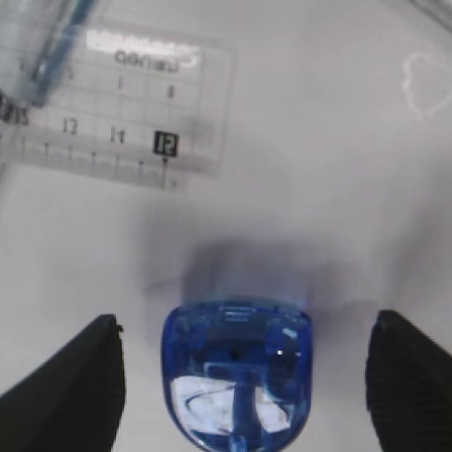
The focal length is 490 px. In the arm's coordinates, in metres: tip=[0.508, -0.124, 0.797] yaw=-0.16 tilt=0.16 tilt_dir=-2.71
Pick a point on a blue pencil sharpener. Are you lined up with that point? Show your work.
Blue pencil sharpener: at (236, 375)
Where the gripper would land: (242, 327)
Gap right in the image ≈ 0.000 m
Gap up in the image ≈ -0.008 m
Image right, in the arm's axes = (cos(yaw), sin(yaw)) = (cos(-0.16), sin(-0.16)) = (0.987, -0.159)
Image up, in the arm's axes = (-sin(yaw), cos(yaw)) = (0.159, 0.987)
Move = gap right × image right + gap up × image up = 0.000 × (0.987, -0.159) + (-0.008) × (0.159, 0.987) = (-0.001, -0.008) m
New position = tip + move = (0.508, -0.124) + (-0.001, -0.008) = (0.507, -0.132) m
Distance to move = √((-0.001)² + (-0.008)²) = 0.008 m
Lined up (within 0.02 m)? 0.008 < 0.02, so yes
